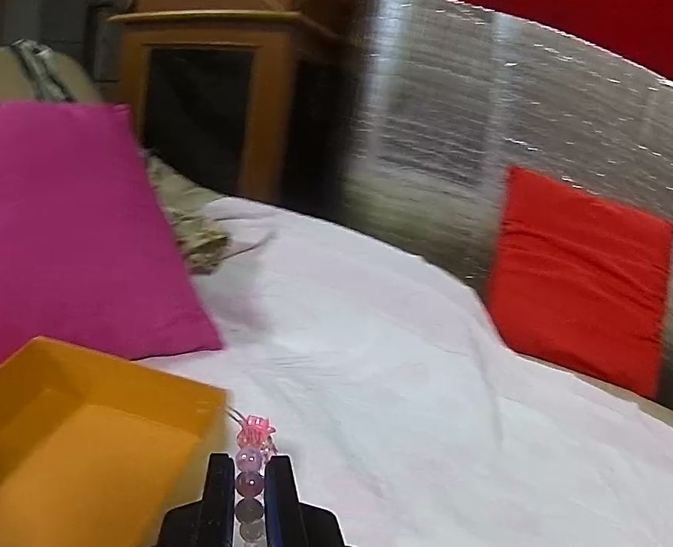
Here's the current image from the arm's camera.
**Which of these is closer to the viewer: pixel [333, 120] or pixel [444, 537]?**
pixel [444, 537]

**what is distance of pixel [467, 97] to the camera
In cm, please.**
94.2

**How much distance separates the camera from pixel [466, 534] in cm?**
33.5

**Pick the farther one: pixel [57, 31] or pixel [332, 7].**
pixel [57, 31]

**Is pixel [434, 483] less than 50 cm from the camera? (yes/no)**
yes

